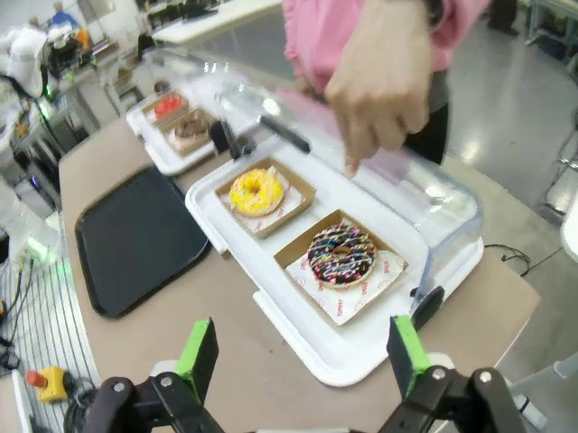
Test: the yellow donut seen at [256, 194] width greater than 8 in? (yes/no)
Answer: No
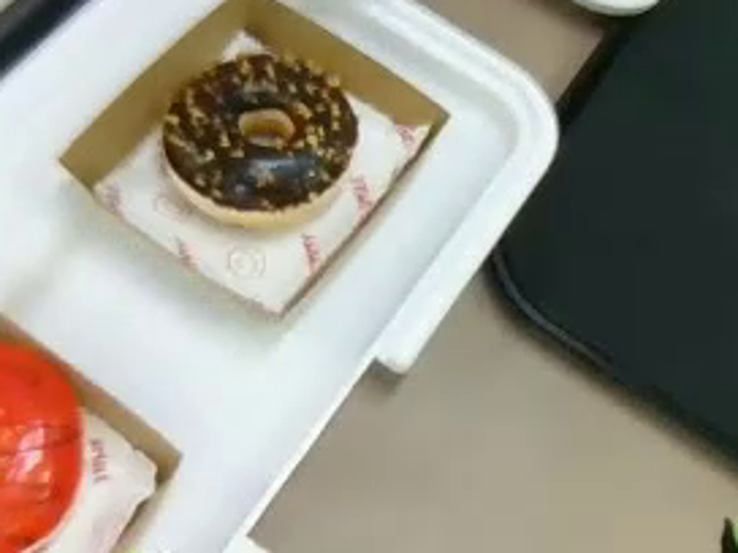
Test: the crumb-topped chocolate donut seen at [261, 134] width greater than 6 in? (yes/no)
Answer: No
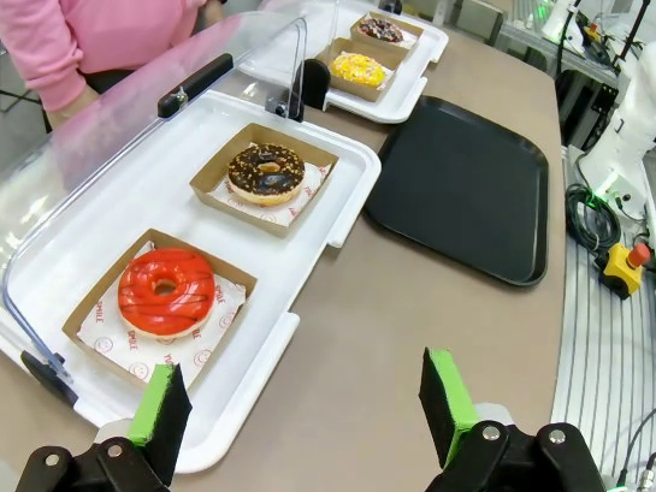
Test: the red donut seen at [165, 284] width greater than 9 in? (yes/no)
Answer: No
